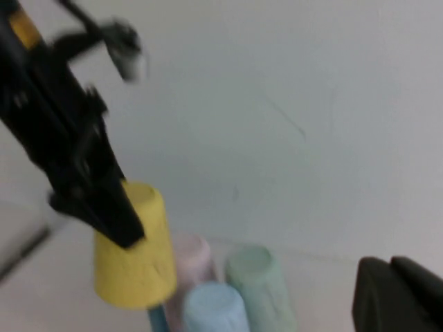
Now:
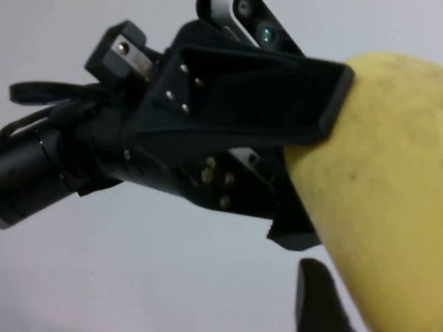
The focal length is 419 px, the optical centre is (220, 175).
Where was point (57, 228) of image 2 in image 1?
out of view
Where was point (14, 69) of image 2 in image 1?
out of view
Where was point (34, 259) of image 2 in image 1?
out of view
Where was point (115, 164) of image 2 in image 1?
moved
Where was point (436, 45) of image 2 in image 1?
out of view
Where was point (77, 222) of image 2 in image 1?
out of view
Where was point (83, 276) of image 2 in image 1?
out of view
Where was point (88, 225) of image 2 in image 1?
out of view
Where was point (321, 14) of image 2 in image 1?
out of view
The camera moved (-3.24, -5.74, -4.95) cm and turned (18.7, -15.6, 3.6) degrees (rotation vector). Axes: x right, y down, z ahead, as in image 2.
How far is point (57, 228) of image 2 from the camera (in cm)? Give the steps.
Same point in image 1: out of view, so can't triangulate
Depth ≈ 69.4 cm
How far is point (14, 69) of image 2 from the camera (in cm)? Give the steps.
Same point in image 1: out of view, so can't triangulate
Depth ≈ 61.7 cm
